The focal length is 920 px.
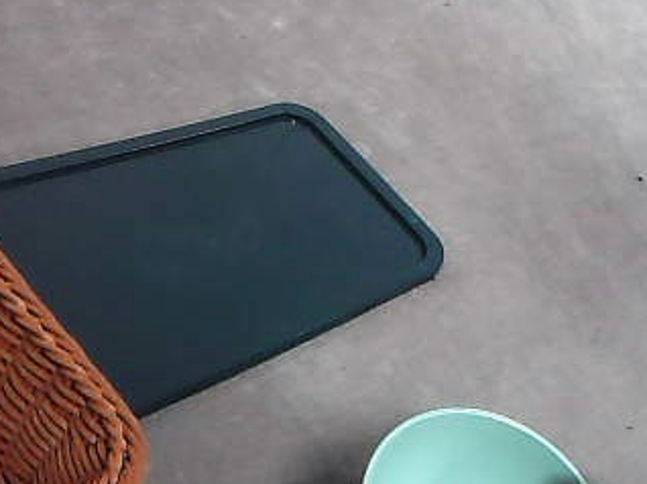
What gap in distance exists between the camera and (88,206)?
20.54 inches

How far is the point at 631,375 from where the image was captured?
565mm

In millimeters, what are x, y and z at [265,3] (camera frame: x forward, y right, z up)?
(728, -43, 182)

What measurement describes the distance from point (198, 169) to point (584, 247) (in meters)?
0.274

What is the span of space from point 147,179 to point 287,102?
13.3cm

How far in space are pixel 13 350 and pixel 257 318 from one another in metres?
0.143

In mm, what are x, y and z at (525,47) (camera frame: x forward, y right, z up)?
(819, 180, 174)

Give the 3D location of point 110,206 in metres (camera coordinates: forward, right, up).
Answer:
(0.527, -0.115, 0.019)

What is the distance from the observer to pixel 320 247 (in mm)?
555

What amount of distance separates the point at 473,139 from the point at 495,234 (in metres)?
0.102

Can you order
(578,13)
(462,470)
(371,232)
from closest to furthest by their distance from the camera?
(462,470), (371,232), (578,13)

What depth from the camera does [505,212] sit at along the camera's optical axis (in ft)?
2.106

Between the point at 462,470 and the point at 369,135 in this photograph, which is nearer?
the point at 462,470

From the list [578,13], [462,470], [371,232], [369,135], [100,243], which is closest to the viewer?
[462,470]

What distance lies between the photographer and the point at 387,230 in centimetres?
58.3

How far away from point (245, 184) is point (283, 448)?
0.184m

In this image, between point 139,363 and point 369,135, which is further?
point 369,135

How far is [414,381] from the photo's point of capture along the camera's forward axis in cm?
50.8

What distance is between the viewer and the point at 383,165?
2.076 feet

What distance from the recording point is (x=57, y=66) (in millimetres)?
599

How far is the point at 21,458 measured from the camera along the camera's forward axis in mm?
388
